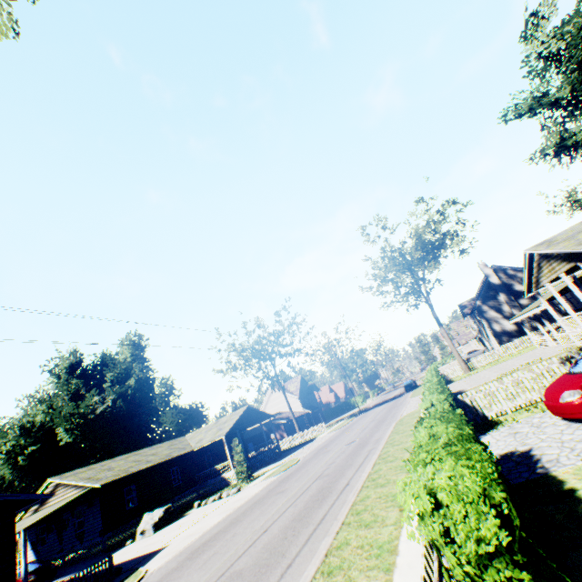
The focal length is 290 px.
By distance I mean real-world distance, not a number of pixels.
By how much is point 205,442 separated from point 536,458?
101 ft

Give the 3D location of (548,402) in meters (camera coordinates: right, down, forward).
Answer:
(7.75, 3.35, 8.75)

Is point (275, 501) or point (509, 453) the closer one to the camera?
point (509, 453)

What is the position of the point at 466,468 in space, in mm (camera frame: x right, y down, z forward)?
(2463, 2501, 4094)

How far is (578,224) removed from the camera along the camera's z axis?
1758 cm

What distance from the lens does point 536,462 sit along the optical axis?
7066mm

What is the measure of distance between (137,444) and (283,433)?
75.1ft

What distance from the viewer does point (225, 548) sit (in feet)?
35.2

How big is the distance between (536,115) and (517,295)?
103ft

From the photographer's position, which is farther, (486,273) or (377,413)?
(486,273)

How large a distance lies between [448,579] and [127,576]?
15261 millimetres

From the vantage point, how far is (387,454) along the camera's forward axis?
1355cm

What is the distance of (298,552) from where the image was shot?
7.94 meters

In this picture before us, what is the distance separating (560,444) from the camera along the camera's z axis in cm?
745

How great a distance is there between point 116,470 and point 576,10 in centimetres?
6856

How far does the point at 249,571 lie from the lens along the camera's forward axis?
26.5ft

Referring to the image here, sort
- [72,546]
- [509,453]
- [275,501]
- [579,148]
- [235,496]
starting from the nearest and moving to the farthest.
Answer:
[509,453]
[275,501]
[235,496]
[72,546]
[579,148]

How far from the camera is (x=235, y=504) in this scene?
58.9ft

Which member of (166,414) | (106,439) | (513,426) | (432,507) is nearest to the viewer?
(432,507)

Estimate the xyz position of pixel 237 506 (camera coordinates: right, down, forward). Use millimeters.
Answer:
(-3139, 12691, 17172)

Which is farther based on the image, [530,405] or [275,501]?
[275,501]

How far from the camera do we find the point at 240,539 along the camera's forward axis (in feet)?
36.1

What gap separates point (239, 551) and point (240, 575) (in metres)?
2.05
